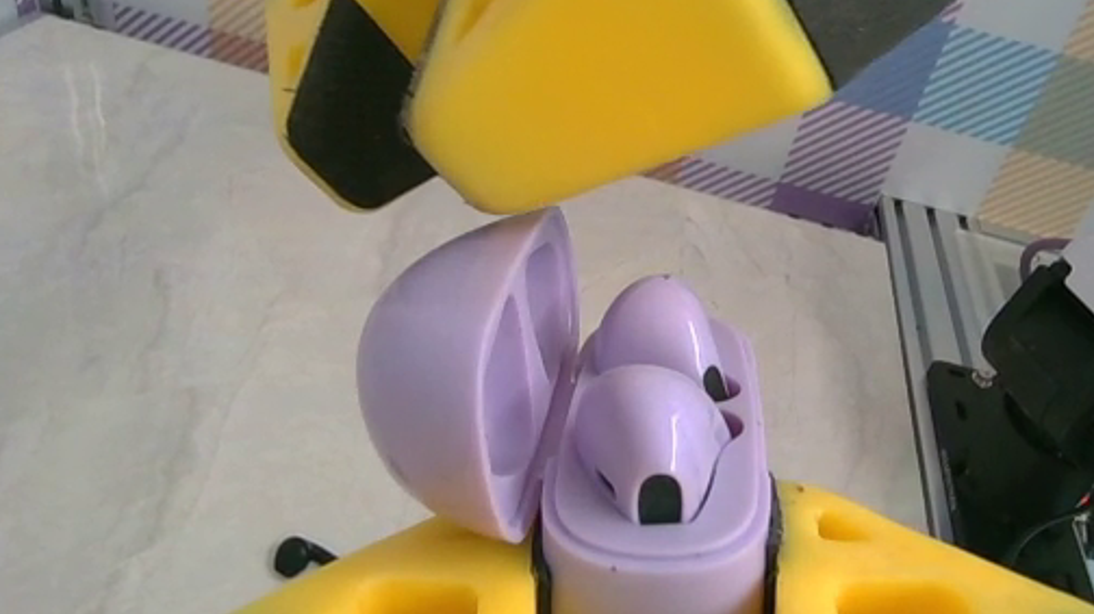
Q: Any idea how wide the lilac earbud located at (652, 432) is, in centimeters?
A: 1.1 centimeters.
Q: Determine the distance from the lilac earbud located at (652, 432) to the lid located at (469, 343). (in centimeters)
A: 1.6 centimeters.
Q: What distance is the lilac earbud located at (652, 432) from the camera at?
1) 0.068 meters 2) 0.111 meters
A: 1) 0.068 meters
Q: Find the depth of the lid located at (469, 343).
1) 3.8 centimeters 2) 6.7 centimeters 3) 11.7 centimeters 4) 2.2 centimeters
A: 2) 6.7 centimeters
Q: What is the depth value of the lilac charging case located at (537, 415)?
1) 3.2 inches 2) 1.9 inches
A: 1) 3.2 inches
